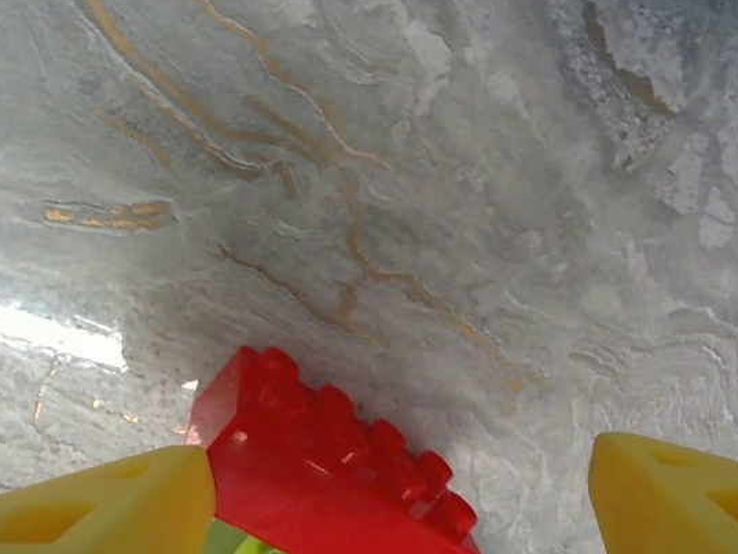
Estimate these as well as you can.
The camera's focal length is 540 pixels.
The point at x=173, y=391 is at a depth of 4.8 inches.
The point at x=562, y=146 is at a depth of 4.9 inches.
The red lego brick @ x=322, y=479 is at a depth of 4.0 inches.
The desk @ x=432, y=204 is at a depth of 4.8 inches.
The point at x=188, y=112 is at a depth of 4.2 inches.
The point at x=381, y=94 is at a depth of 4.5 inches.
